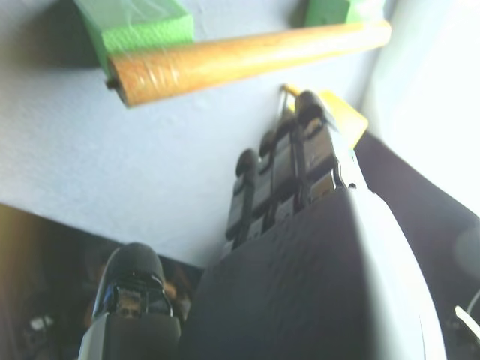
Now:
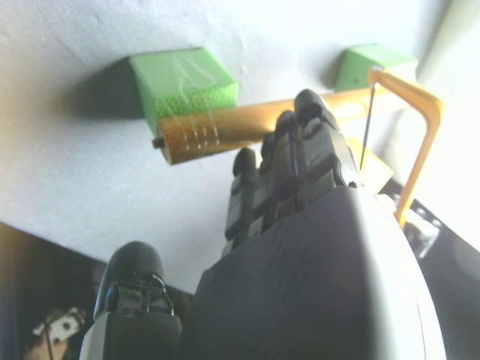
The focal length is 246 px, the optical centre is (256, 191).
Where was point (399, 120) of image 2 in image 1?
[374, 71]
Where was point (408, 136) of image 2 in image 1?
[382, 83]
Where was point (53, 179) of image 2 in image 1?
[13, 141]
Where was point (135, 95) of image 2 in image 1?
[87, 42]
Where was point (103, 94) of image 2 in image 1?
[52, 41]
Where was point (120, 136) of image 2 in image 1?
[78, 90]
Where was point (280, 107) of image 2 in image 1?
[240, 42]
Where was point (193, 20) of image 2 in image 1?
out of view
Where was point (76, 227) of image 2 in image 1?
[48, 193]
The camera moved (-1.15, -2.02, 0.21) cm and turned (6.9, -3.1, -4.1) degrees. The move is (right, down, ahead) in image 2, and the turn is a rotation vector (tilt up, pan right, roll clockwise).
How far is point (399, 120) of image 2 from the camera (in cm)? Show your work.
Same point in image 1: (374, 71)
Lens distortion: small
With the camera's turn undone = (374, 71) rotated by (-6.9, 3.1, 4.1) degrees = (392, 112)
Disparity in y = 112 - 120 = -8 px, too small to triangulate
Depth by eye ≈ 41.2 cm
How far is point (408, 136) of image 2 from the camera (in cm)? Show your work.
Same point in image 1: (382, 83)
Lens distortion: small
With the camera's turn undone = (382, 83) rotated by (-6.9, 3.1, 4.1) degrees = (400, 124)
Disparity in y = 124 - 136 = -12 px
Pixels from centre = 124 - 191 = -67 px
Depth = (focal length × move down - pixels from centre × move ahead) / disparity = (246 × (-2.02) - (-67) × 0.21) / (-12) = (-496.92 - (-14.07)) / (-12) = -482.85 / (-12) = 40.2 cm
